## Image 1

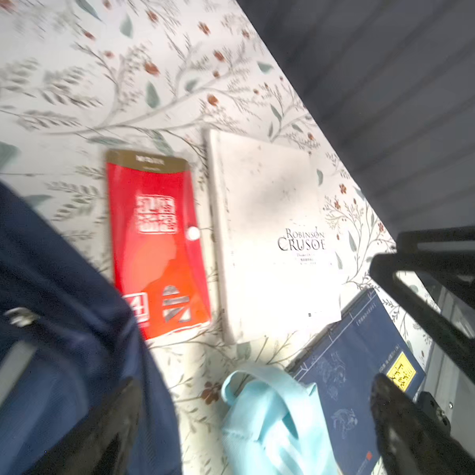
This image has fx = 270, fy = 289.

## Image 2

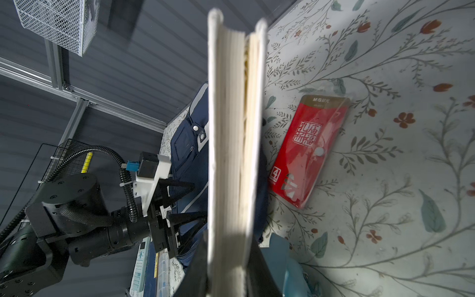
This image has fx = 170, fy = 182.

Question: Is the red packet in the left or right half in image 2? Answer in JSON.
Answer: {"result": "right"}

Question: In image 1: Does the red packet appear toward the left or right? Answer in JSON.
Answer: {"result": "left"}

